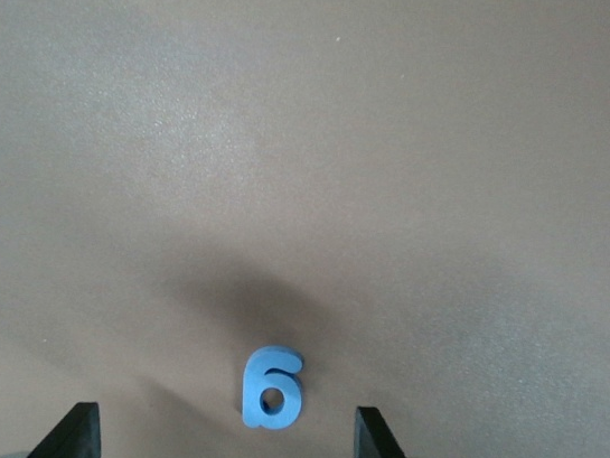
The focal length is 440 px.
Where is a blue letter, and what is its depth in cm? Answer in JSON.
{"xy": [272, 364], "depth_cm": 17.5}
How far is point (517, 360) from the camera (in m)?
0.17
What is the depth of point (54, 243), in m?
0.18
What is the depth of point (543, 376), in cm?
17.4
